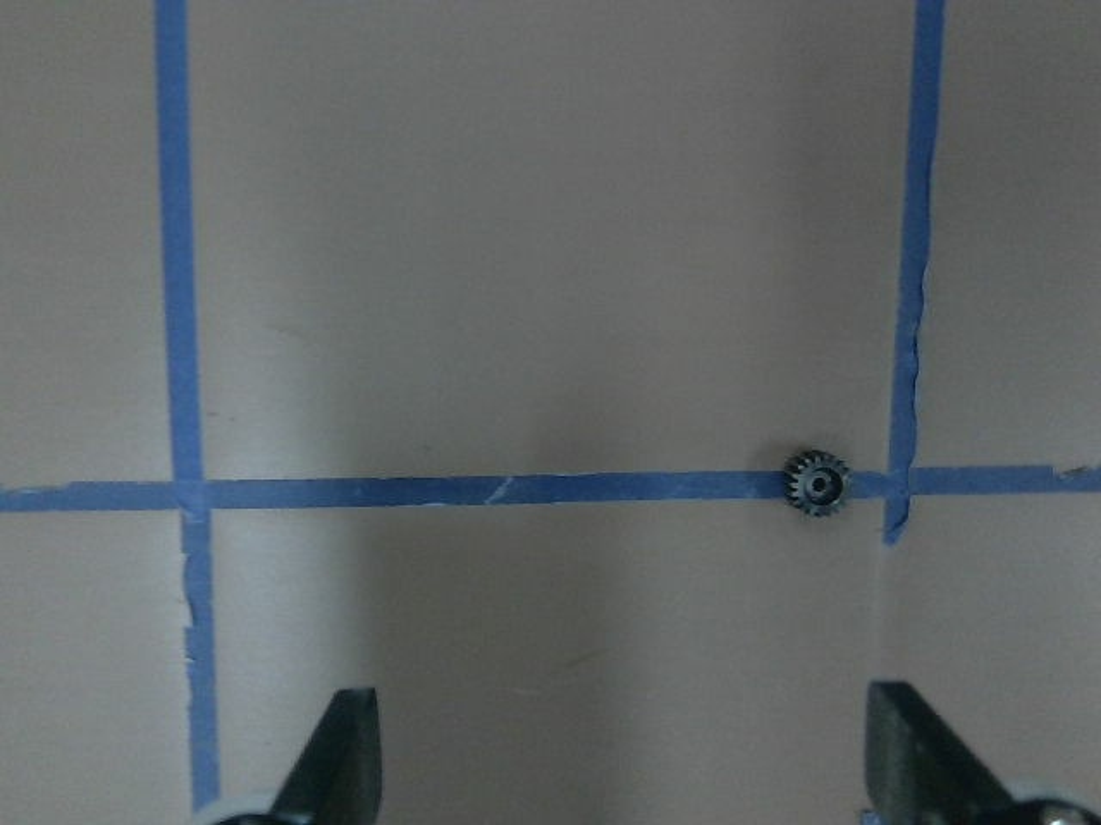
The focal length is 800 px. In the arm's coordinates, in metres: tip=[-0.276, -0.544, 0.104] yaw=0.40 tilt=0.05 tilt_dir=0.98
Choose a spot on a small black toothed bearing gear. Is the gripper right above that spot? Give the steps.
Small black toothed bearing gear: pixel (816, 476)
Spot straight below the gripper: (578, 552)
Gap right in the picture ≈ 0.083 m
Gap up in the picture ≈ 0.025 m
Picture right, in the arm's axes = (cos(yaw), sin(yaw)) = (cos(0.40), sin(0.40)) = (0.921, 0.389)
Picture up, in the arm's axes = (-sin(yaw), cos(yaw)) = (-0.389, 0.921)
Move = gap right * picture right + gap up * picture up = 0.083 * (0.921, 0.389) + 0.025 * (-0.389, 0.921) = (0.067, 0.055) m
Target = tip + move = (-0.276, -0.544) + (0.067, 0.055) = (-0.209, -0.489) m
Length of the move = sqrt(0.067^2 + 0.055^2) = 0.087 m
Lined up (within 0.02 m)? 0.087 >= 0.02, so no
